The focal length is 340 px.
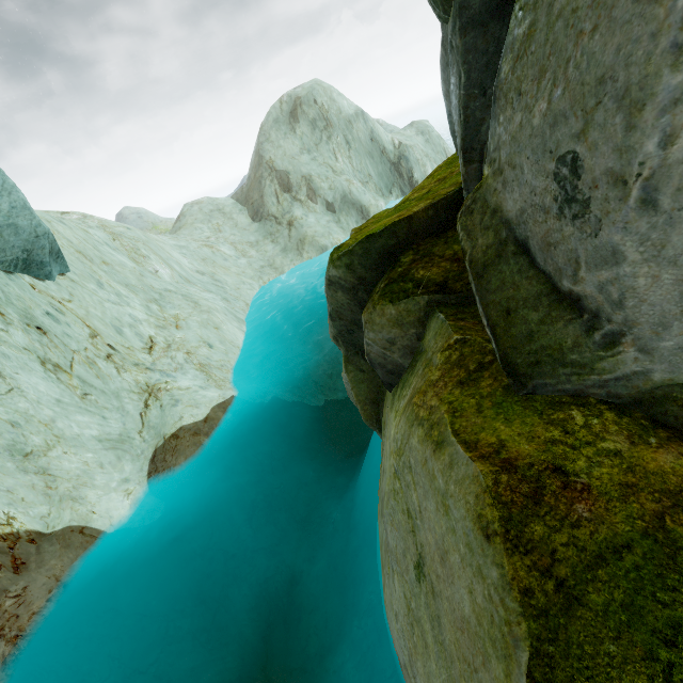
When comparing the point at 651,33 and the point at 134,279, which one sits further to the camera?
the point at 134,279

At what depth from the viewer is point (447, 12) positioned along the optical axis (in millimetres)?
6375

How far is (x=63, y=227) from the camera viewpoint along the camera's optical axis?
16.5m

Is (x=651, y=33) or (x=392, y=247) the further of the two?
(x=392, y=247)

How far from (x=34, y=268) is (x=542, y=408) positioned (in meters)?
17.9

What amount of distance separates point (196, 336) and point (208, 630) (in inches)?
496

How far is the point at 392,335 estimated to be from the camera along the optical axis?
6.09 meters

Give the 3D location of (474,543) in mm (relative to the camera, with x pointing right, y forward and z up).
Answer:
(1066, 2740, -1623)

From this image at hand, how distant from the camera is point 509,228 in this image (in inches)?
128

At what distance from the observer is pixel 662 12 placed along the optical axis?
1.70 metres

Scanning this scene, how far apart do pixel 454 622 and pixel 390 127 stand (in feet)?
192

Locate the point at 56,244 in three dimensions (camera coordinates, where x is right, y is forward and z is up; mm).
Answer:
(-11984, 14336, 4054)

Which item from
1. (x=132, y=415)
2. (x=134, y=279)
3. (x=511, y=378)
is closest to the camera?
(x=511, y=378)

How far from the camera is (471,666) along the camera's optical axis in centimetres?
282

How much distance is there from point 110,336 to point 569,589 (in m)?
17.6

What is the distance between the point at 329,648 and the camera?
9828mm

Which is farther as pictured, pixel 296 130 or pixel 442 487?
pixel 296 130

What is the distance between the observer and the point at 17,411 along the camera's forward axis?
12.1 metres

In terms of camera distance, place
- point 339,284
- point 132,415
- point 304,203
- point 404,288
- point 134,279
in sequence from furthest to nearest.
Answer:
point 304,203, point 134,279, point 132,415, point 339,284, point 404,288

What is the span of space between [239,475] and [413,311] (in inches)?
453

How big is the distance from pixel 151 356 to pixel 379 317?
1418 centimetres

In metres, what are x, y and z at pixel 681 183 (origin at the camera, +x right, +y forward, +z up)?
(1.91, 1.92, 0.89)

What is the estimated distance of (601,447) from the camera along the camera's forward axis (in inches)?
97.3
